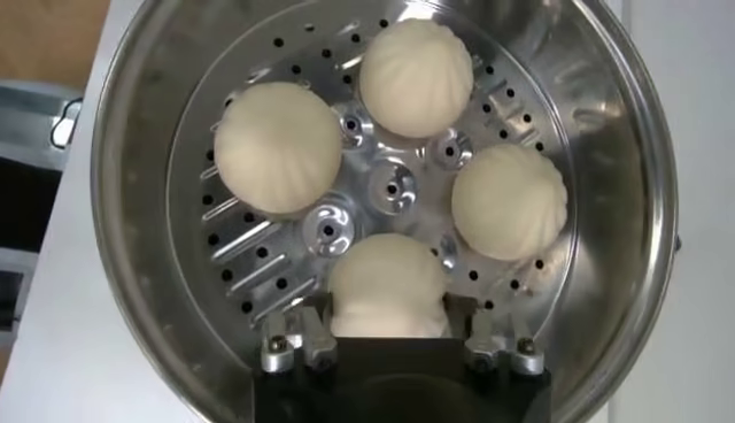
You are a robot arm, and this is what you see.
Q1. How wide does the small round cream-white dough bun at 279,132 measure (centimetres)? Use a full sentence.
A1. Measured across, the small round cream-white dough bun at 279,132 comes to 6.7 cm.

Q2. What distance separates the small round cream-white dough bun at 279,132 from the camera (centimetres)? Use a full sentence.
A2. The camera sees the small round cream-white dough bun at 279,132 at a depth of 19.7 cm.

